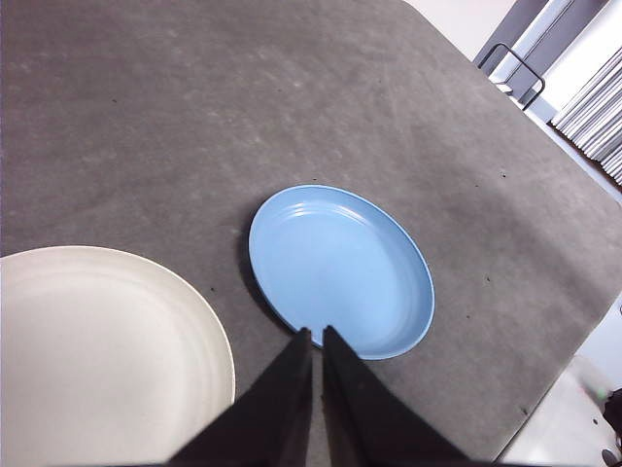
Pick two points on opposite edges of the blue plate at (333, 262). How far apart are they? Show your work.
Physical span ≈ 19.7 cm
Edges: (255, 216), (428, 328)
Span in the image = sqrt((428 - 255)^2 + (328 - 216)^2) = 206 px
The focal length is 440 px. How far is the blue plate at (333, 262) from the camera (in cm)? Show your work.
Distance = focal length * physical span / span in the image = 440 * 19.7 / 206 = 42.1 cm
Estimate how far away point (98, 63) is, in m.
0.49
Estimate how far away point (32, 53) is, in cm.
46.0
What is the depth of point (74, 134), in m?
0.42
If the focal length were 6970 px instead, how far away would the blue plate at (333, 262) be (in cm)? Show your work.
Distance = focal length * physical span / span in the image = 6970 * 19.7 / 206 = 666.5 cm
